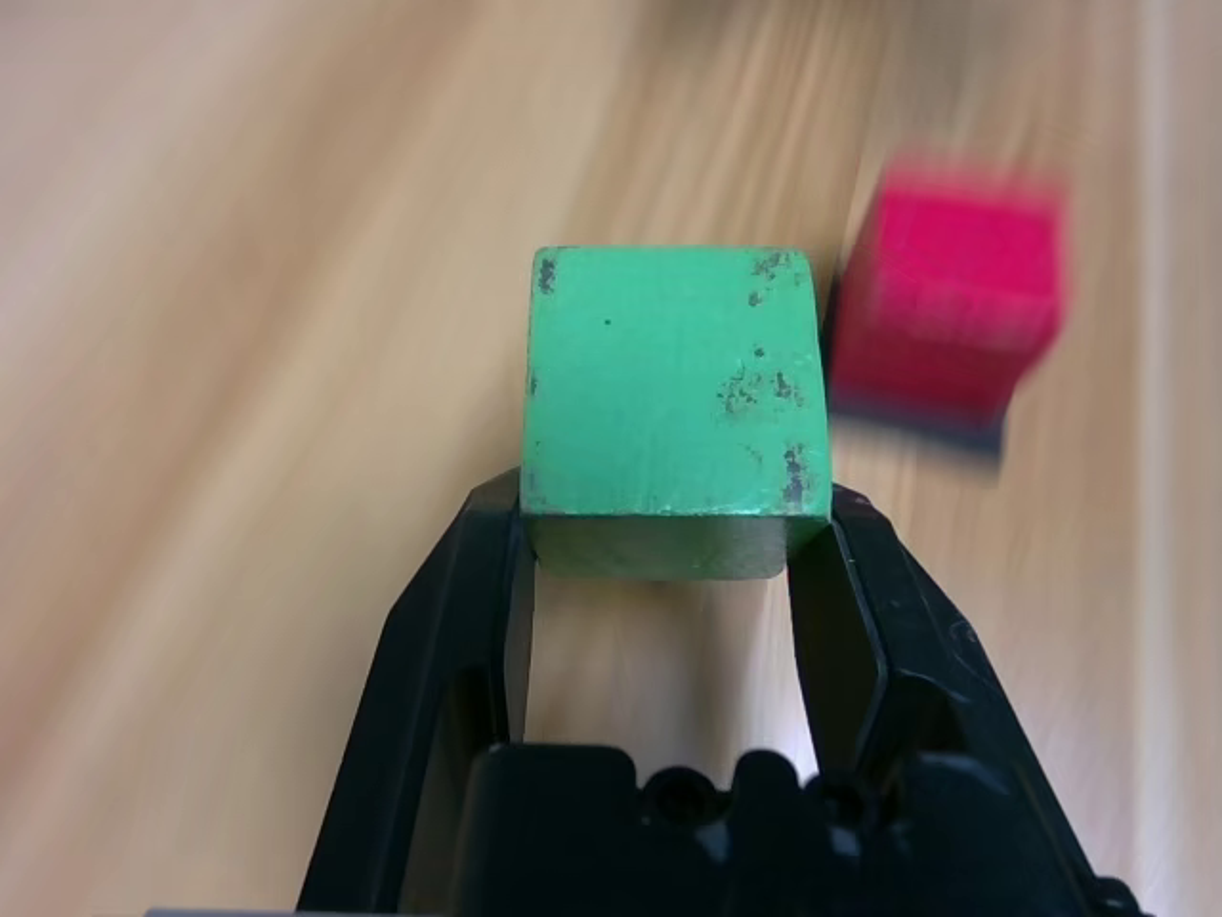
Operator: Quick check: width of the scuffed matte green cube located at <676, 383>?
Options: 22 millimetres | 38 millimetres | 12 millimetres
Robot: 38 millimetres
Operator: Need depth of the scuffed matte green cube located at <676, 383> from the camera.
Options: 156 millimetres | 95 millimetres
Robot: 95 millimetres
